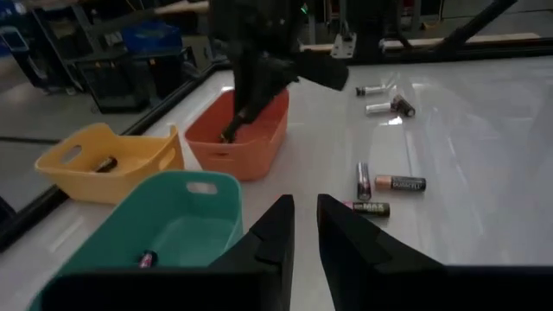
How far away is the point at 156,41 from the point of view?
3004mm

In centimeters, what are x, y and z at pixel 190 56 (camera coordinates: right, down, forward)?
(-78.8, -91.2, 250.0)

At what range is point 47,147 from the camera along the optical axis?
7.760 feet

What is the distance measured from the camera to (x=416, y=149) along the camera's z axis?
35.1 centimetres

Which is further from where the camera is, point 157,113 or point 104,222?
point 157,113

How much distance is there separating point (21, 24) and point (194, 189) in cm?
422.9

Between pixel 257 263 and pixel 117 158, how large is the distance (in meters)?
0.409

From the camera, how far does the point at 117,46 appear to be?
10.903 feet

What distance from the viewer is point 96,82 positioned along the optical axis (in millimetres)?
2677

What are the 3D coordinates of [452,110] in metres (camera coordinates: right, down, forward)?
(0.259, -0.072, 0.414)

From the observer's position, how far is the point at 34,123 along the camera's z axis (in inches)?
110.40

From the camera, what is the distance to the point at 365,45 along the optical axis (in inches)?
23.14

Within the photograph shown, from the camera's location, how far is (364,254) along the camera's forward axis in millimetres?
62

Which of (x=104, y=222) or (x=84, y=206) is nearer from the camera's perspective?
(x=104, y=222)

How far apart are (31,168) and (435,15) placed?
412.8 centimetres

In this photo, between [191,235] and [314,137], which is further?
[314,137]

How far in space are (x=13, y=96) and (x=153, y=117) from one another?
4551mm

